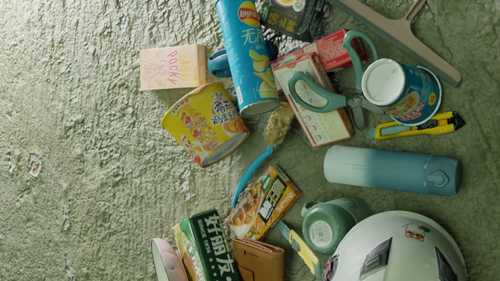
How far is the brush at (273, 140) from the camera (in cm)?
112.2
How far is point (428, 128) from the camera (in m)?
0.988
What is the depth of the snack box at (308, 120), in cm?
104.2
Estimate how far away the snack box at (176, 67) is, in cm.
125.5
